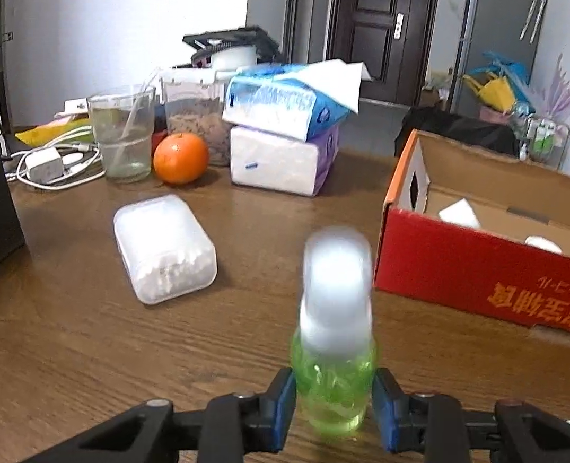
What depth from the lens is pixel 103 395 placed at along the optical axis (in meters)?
0.204

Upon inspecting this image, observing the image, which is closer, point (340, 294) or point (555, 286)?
point (340, 294)

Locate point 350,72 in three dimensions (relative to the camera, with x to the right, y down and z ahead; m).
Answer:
(0.070, -0.184, 0.426)

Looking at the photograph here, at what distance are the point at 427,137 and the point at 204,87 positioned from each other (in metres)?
0.270

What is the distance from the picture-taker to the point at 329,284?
12.1 cm

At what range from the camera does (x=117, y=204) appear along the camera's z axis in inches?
16.30

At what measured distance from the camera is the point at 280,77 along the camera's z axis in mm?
390

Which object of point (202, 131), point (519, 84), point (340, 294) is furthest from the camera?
point (519, 84)

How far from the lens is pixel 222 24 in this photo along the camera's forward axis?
8.088ft

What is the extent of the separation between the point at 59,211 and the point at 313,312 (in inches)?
15.35

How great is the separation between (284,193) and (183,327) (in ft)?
0.722

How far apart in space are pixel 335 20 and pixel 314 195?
178.04 inches

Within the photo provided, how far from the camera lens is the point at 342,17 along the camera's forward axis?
4.151m

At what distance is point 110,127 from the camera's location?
1.398ft

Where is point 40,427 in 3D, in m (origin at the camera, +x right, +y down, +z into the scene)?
(-0.148, 0.106, 0.178)

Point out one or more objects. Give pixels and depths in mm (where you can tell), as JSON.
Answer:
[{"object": "glass", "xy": [121, 134]}, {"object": "red cardboard box", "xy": [524, 298], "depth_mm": 246}, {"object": "white cap", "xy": [336, 298], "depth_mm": 121}, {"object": "wooden table", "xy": [126, 378], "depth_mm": 217}, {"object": "clear plastic case", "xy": [164, 248]}]

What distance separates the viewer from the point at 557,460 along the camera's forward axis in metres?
0.053

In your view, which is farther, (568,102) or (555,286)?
(568,102)
